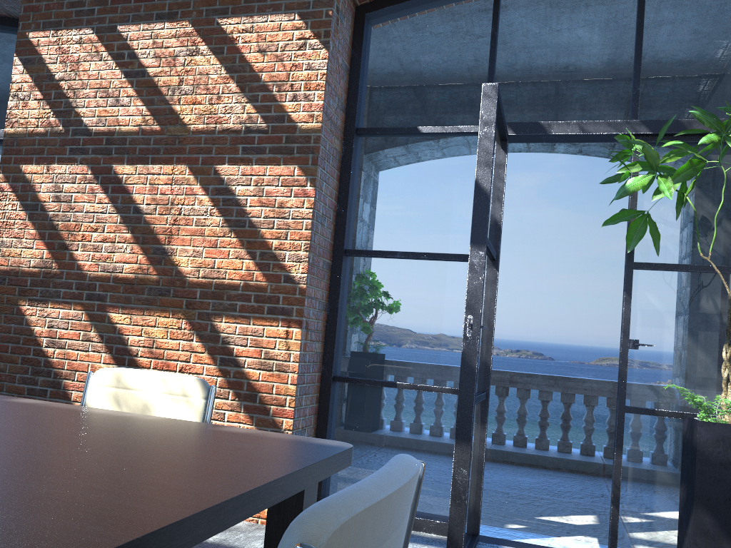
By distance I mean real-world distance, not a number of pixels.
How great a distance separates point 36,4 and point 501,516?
491cm

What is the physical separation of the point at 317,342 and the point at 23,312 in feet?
6.76

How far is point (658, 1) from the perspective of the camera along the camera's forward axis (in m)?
3.80

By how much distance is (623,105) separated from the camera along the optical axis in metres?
3.80

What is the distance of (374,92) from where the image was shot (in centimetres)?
426

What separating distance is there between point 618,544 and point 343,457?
262 centimetres

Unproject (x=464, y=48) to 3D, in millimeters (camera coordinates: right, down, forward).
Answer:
(643, -1628, 4112)

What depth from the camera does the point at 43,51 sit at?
4.49 meters

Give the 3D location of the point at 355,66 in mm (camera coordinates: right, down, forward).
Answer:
(-69, -1560, 4229)

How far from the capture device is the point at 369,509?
2.33ft

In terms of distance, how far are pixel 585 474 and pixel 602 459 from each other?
1.26 ft

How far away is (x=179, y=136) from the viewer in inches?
161

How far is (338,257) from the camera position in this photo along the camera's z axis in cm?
413

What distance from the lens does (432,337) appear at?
13.1 ft

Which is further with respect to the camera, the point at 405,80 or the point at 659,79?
the point at 405,80

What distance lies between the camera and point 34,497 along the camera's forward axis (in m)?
0.98

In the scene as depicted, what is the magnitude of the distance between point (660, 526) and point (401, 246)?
7.27 feet

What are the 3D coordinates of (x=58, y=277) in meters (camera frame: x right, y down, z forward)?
(-2.07, -0.14, 4.26)

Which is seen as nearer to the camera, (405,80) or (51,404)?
(51,404)

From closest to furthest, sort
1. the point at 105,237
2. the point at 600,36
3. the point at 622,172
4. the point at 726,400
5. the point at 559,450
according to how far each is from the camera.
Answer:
the point at 726,400 → the point at 622,172 → the point at 600,36 → the point at 105,237 → the point at 559,450

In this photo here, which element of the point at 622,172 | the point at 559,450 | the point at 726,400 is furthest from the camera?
the point at 559,450

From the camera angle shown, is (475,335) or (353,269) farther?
(353,269)

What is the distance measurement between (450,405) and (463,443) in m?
0.87
